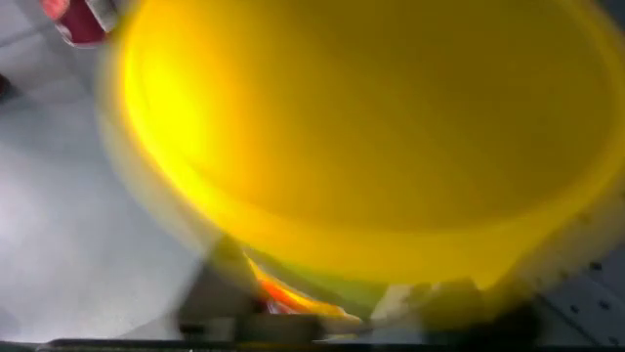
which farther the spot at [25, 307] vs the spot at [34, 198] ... The spot at [34, 198]
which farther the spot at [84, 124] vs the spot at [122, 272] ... The spot at [84, 124]
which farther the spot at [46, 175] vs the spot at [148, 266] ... The spot at [46, 175]
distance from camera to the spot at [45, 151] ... 0.284 meters
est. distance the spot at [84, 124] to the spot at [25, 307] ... 0.161 meters
